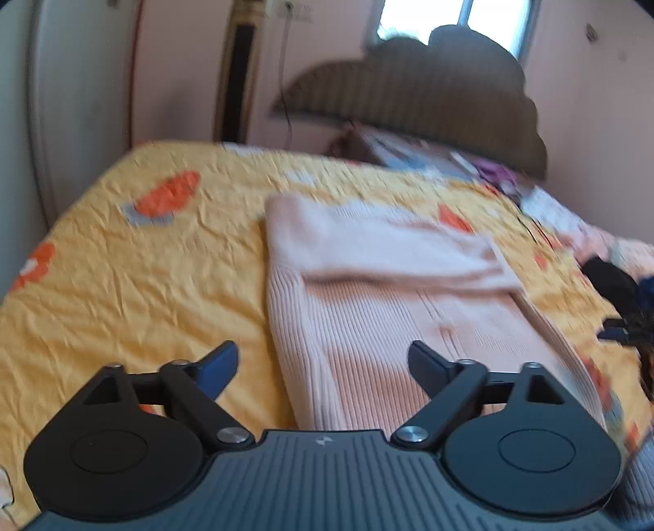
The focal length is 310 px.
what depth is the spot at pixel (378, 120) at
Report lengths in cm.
About 144.0 cm from the camera.
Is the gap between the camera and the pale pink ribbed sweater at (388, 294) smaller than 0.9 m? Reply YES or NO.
YES
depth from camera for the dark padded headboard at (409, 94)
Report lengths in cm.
Around 136.4 cm.
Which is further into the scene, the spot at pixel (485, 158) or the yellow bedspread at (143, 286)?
The spot at pixel (485, 158) is the more distant one.
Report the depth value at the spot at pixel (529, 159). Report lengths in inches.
Looks like 69.5 in.
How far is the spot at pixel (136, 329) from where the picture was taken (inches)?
The depth is 9.9 in.
